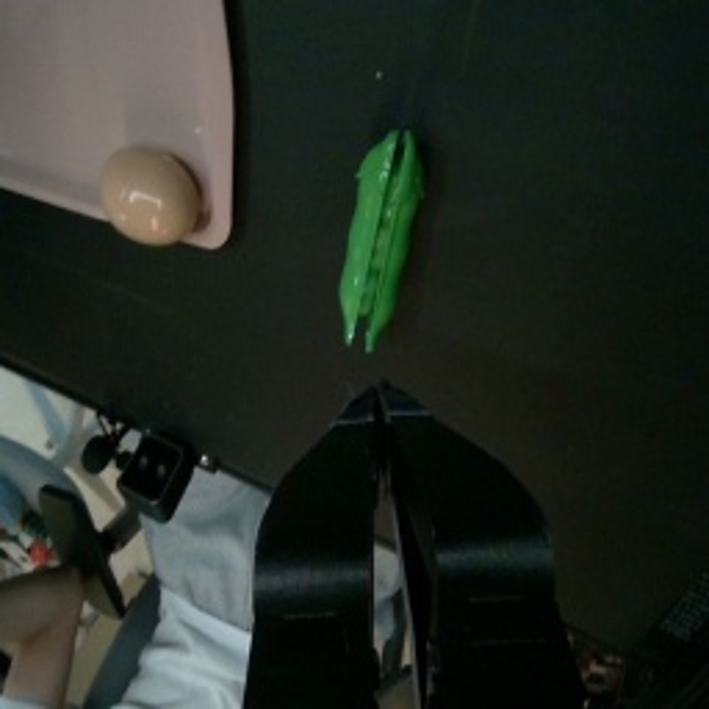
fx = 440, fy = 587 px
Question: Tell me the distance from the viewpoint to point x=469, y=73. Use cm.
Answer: The camera is 20.6 cm from point x=469, y=73.

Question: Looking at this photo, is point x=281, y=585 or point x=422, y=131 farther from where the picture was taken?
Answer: Point x=422, y=131 is deeper.

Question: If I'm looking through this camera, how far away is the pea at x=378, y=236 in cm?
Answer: The pea at x=378, y=236 sits about 22.3 cm away.

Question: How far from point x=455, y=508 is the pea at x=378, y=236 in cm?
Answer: It comes to 15.8 cm.

